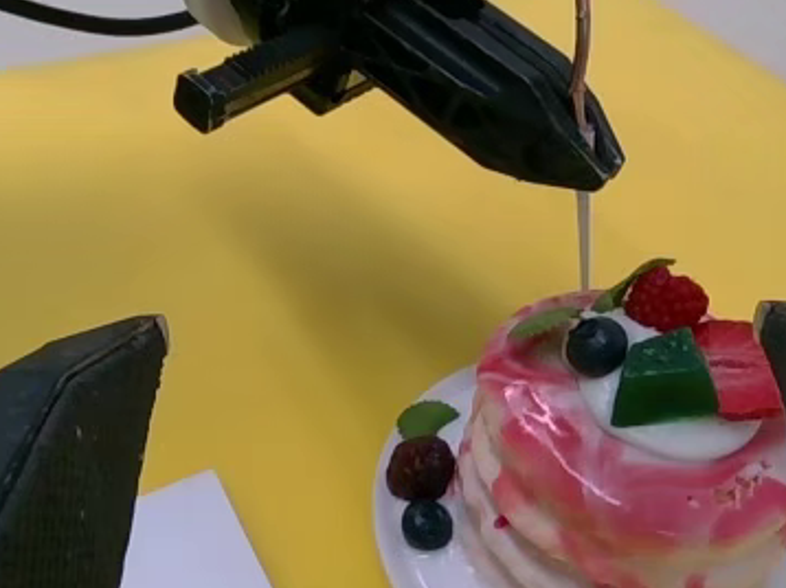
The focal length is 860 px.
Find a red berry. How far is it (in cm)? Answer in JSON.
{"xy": [664, 303], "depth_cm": 20.9}
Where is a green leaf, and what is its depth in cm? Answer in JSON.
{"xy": [424, 420], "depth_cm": 26.5}
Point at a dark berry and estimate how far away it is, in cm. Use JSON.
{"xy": [596, 349], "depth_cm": 20.3}
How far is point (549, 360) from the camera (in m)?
0.213
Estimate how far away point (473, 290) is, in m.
0.335
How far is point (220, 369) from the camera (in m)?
0.295
